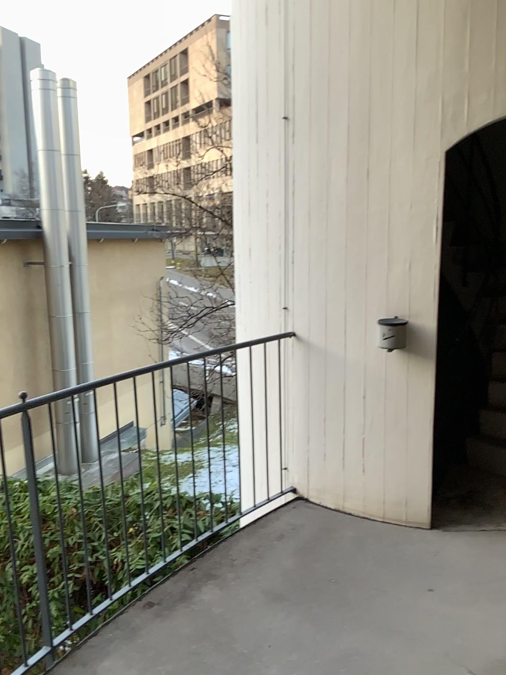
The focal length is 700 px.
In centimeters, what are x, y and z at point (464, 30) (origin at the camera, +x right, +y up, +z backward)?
(102, 148, -338)

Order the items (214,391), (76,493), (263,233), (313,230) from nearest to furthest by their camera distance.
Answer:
(76,493) < (214,391) < (313,230) < (263,233)

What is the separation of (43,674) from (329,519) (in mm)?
1830

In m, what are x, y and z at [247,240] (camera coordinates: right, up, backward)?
(-0.03, 0.60, -4.30)

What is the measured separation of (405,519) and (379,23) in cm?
259

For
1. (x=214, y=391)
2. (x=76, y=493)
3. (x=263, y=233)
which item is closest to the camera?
(x=76, y=493)

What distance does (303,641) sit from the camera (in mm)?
2723

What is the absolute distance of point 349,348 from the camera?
3846 millimetres

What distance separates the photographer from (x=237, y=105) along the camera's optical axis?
448 cm

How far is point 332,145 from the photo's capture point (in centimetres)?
373

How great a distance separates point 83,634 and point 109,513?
1.61 ft

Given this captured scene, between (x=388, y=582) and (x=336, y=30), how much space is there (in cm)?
277

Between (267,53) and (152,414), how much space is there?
2.21m

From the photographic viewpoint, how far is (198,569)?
331 cm

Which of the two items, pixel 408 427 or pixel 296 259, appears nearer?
pixel 408 427

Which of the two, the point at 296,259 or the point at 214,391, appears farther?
the point at 296,259

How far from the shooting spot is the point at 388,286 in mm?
3683

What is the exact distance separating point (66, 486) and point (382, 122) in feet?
7.66

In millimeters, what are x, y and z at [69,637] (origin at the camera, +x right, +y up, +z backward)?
(-716, -1176, -2707)

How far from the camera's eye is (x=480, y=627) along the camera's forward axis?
9.15 ft

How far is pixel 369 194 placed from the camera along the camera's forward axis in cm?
366

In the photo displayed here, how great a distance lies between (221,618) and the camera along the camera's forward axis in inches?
114
